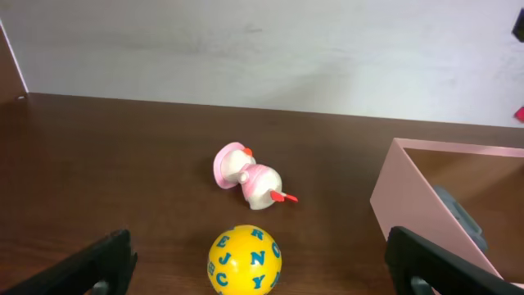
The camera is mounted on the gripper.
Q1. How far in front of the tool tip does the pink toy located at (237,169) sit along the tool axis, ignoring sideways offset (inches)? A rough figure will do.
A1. The approach depth from the fingertips to the pink toy located at (237,169) is about 9 in.

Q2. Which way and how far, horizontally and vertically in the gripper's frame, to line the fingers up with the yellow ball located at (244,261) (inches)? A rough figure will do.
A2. Aligning the claw with the yellow ball located at (244,261) in the gripper's frame takes 1 in left and 4 in down.

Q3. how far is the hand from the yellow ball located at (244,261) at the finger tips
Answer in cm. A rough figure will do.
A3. From the end effector fingertips to the yellow ball located at (244,261) it is 14 cm.

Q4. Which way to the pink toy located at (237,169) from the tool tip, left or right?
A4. With the gripper as reference, the pink toy located at (237,169) sits to the left.

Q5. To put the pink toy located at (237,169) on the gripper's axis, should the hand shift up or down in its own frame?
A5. For pointing at the pink toy located at (237,169), the required vertical shift in gripper coordinates is down.

